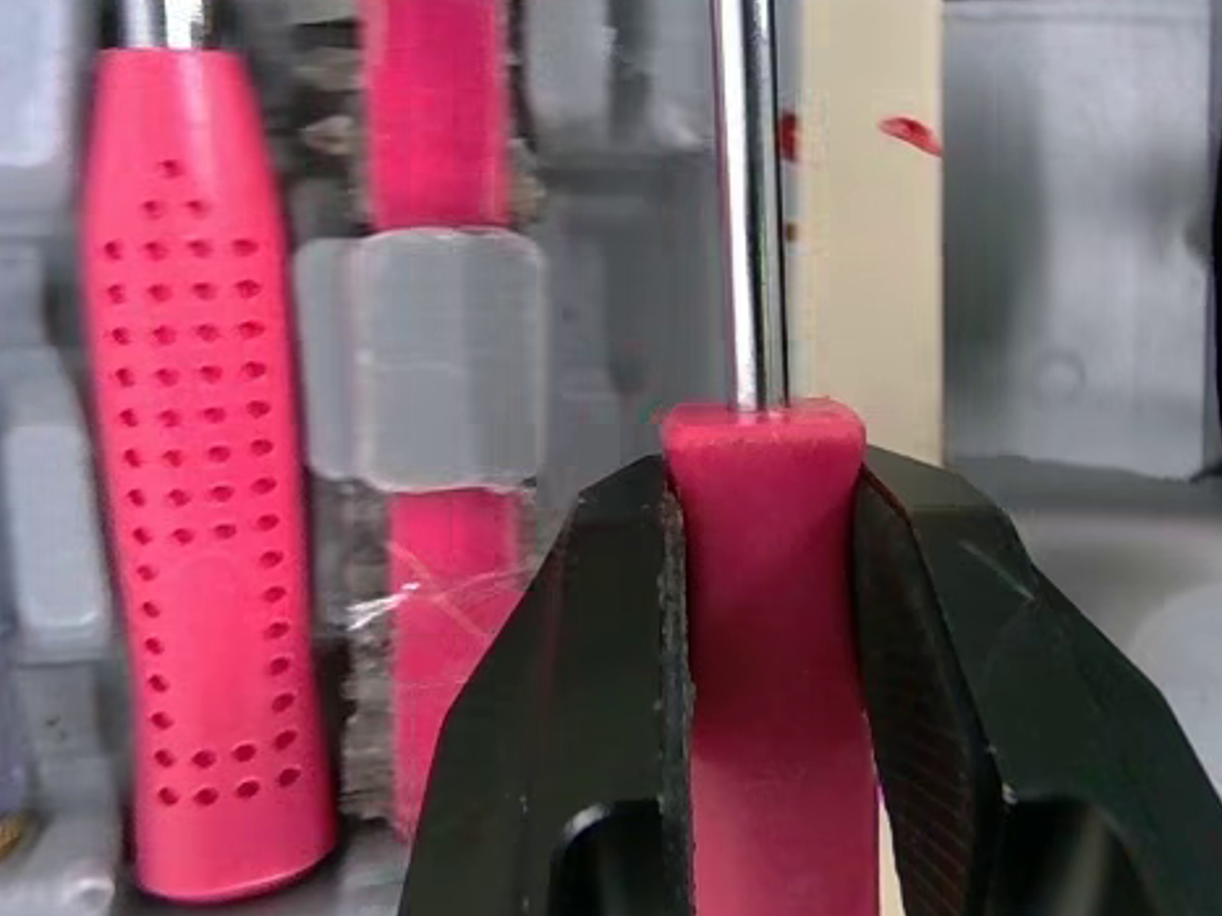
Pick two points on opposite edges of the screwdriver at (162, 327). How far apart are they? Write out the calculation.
Real size ≈ 2.1 cm
Edge pixels: (90, 334), (288, 317)
Apparent size = √((288 − 90)² + (334 − 317)²) = 199 px
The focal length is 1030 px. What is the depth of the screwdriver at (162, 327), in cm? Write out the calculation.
Distance from the camera = focal length × real size ÷ apparent size = 1030 × 2.1 ÷ 199 = 10.9 cm
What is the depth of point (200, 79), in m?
0.109
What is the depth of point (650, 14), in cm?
12.4
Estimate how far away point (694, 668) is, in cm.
8.9
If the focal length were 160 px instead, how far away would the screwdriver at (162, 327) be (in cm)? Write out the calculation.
Distance from the camera = focal length × real size ÷ apparent size = 160 × 2.1 ÷ 199 = 1.7 cm
